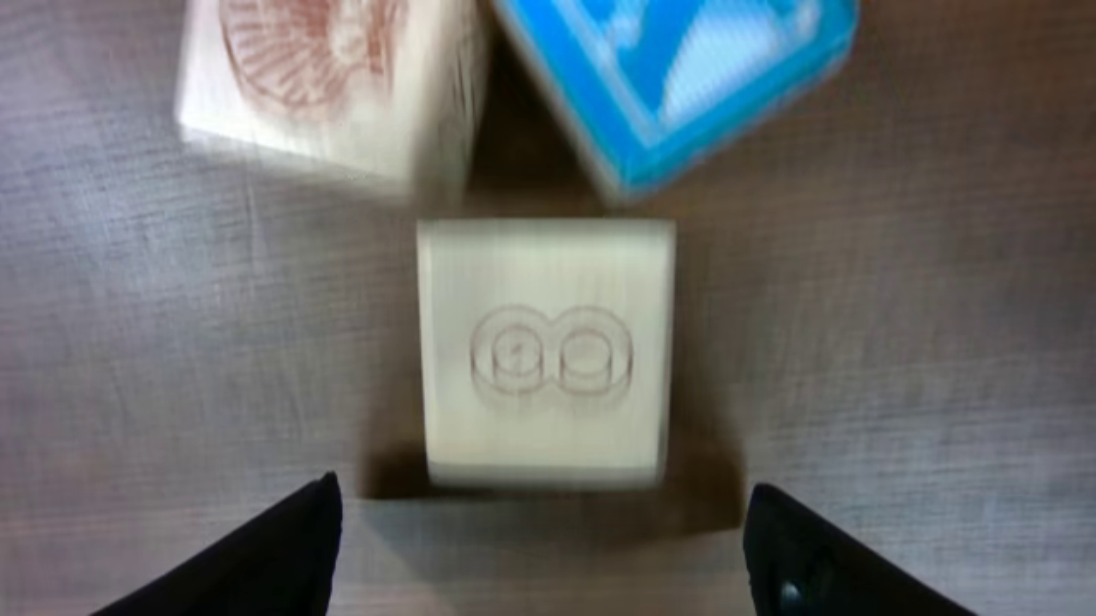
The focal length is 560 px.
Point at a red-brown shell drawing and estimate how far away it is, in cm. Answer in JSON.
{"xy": [302, 43], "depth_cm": 6.0}
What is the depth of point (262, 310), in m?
0.098
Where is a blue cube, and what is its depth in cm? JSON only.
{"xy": [663, 71], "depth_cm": 5.9}
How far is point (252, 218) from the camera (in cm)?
9.5
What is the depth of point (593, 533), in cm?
10.2
